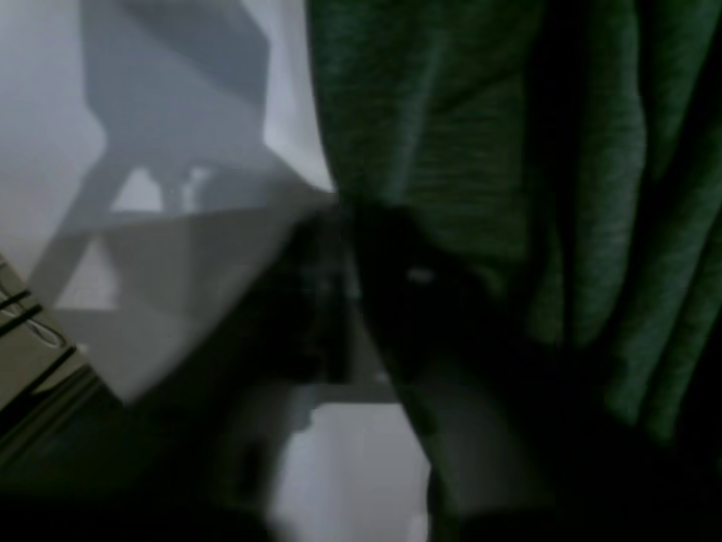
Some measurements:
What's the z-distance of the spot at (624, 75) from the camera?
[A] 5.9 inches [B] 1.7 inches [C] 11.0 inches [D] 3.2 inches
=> [D]
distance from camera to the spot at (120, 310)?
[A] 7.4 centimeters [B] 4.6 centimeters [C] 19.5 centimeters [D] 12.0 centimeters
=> [D]
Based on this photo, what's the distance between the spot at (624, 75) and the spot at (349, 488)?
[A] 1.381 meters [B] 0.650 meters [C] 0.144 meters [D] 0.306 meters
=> [C]
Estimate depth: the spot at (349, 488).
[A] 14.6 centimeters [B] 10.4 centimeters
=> [A]
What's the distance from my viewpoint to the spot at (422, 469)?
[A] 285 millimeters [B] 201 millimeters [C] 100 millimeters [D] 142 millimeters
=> [D]
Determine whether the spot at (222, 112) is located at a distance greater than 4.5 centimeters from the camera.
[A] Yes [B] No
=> [A]
